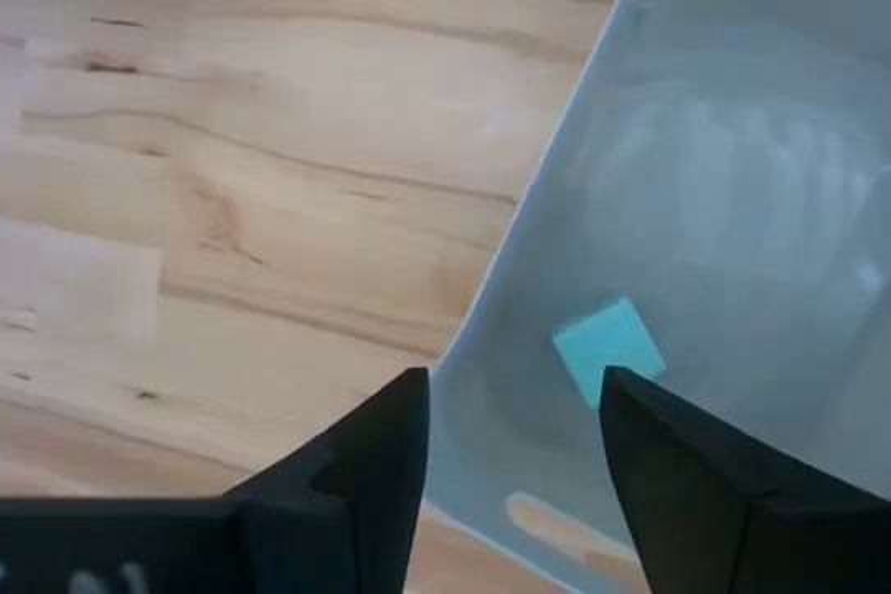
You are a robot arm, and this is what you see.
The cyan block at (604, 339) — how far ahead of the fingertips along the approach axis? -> 0.092 meters in the pointing direction.
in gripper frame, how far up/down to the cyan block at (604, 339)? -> The gripper should go 0.029 meters down.
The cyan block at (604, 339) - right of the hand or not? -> yes
